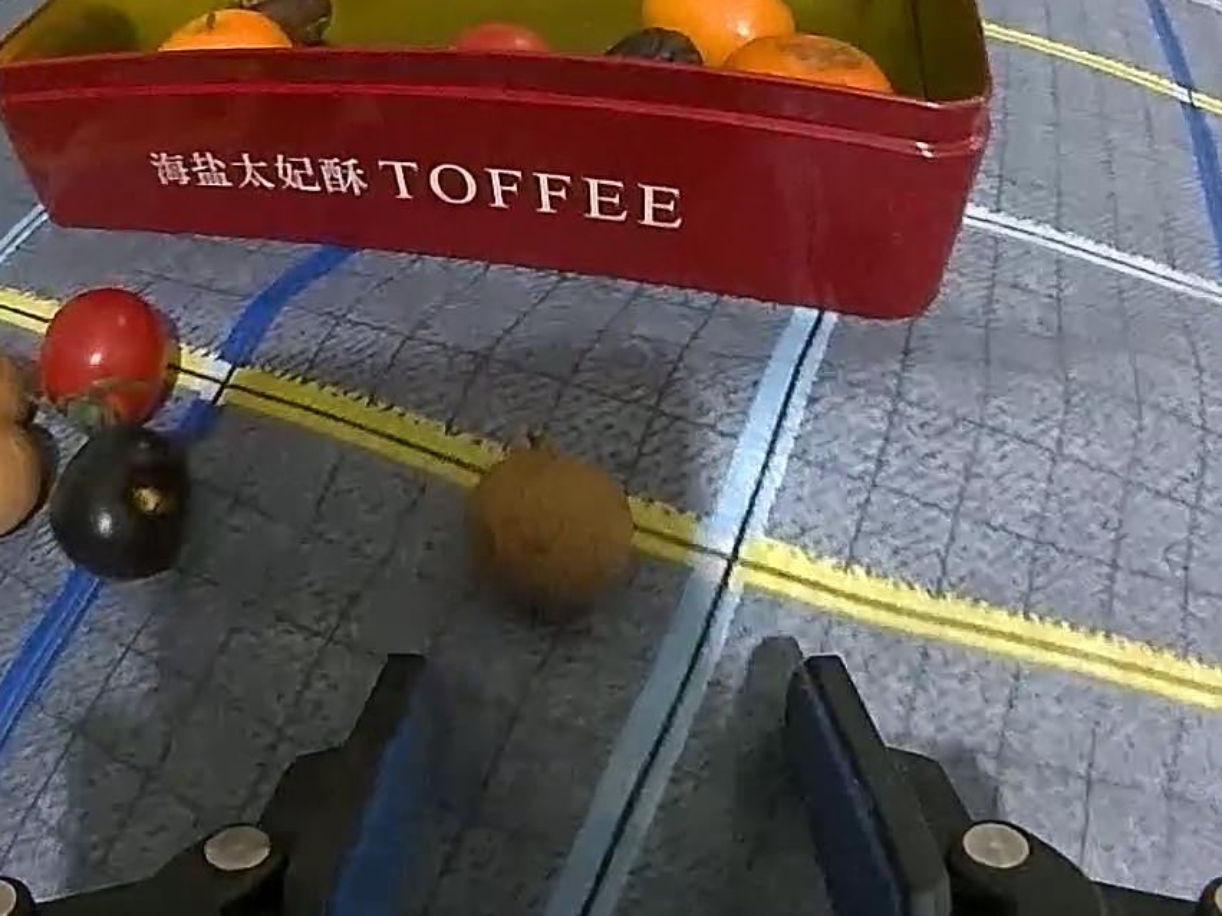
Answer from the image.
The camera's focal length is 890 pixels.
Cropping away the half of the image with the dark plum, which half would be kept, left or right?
right
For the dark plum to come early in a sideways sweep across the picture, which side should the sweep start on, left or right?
left
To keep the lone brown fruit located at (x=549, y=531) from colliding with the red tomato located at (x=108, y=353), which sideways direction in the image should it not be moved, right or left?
left
